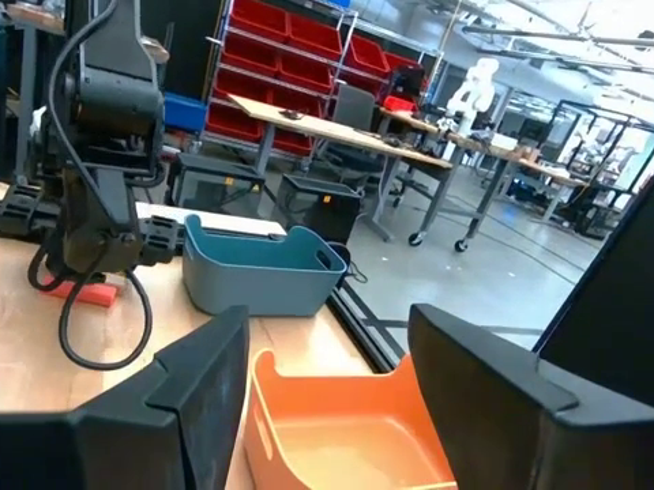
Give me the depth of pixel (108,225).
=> It's roughly 33 cm from the lens.
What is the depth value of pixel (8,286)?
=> About 44 cm from the camera.
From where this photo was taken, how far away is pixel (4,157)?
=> Approximately 235 cm.
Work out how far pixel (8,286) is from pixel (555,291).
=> 424 cm or so.
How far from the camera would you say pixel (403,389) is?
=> Estimated at 45 cm.
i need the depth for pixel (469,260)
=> Pixel (469,260) sits about 400 cm away.
